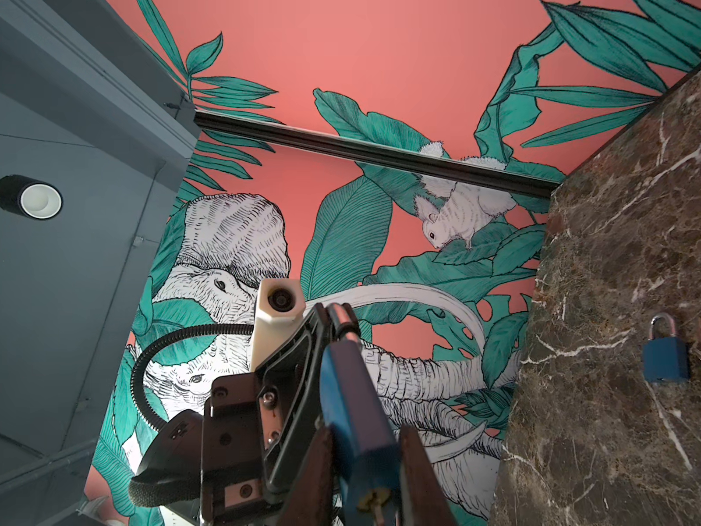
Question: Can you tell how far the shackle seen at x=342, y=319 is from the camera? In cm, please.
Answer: around 13.0 cm

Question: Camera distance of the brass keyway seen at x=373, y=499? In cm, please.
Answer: around 7.6 cm

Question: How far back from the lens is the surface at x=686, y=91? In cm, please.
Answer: around 32.7 cm

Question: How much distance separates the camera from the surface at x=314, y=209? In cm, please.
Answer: around 77.2 cm

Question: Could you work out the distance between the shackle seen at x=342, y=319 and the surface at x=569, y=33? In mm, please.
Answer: around 469 mm

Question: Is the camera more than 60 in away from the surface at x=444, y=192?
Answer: no

